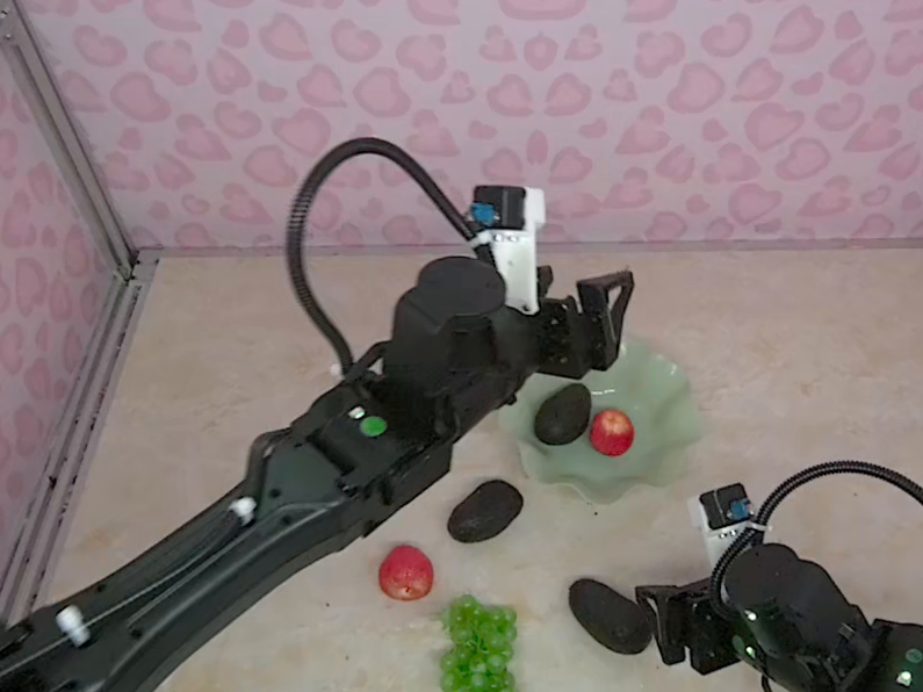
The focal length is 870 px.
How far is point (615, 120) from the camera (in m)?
1.110
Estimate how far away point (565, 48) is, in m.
1.038
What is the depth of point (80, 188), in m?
1.157
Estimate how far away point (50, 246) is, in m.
1.103
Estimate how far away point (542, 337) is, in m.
0.632
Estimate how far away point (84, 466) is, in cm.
103.6
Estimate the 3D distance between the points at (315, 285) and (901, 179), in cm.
95.4
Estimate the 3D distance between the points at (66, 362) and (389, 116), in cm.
53.3
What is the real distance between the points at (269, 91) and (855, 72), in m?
0.717
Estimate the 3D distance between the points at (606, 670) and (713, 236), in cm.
65.0
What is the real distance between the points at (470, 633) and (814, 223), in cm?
76.8
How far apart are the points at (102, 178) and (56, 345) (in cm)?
23.2
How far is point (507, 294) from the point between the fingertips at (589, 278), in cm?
19.8
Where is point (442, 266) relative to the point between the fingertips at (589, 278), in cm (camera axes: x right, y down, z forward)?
-11.2, 0.2, -16.8
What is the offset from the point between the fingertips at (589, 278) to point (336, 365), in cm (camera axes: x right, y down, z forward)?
-18.5, 6.6, -13.5
